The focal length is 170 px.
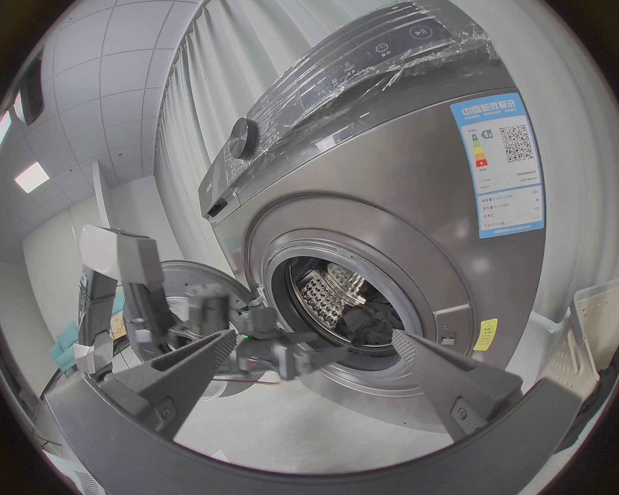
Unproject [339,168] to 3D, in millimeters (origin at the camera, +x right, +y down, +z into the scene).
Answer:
(29, -78, 155)

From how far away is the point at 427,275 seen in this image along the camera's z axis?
0.505 feet

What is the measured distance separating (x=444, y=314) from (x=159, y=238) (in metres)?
4.189

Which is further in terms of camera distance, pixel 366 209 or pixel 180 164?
pixel 180 164

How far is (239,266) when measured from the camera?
405 millimetres

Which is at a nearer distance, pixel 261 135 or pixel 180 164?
pixel 261 135

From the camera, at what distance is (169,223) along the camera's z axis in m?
2.930

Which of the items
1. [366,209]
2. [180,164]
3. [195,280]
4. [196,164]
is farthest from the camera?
[180,164]

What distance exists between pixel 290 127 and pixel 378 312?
0.445m

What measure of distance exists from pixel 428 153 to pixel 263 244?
28.5 cm

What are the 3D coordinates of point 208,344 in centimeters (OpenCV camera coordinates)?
(-5.0, 4.8, 6.8)

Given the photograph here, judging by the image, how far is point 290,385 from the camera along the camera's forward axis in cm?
61.1

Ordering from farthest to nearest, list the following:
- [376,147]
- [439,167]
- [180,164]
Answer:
[180,164] > [376,147] > [439,167]

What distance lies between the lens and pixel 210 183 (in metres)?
0.328

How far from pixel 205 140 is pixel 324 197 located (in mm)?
1287

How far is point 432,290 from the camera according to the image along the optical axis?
15.6cm

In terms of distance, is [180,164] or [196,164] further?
[180,164]

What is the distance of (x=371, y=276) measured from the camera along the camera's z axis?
19.0 cm

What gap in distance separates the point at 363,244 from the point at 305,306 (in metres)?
0.323

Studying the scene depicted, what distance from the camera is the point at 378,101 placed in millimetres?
106

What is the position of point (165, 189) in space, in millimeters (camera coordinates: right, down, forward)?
(-2640, -1059, 2362)

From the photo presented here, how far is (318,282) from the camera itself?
0.652 meters

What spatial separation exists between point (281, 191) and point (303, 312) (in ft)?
1.102
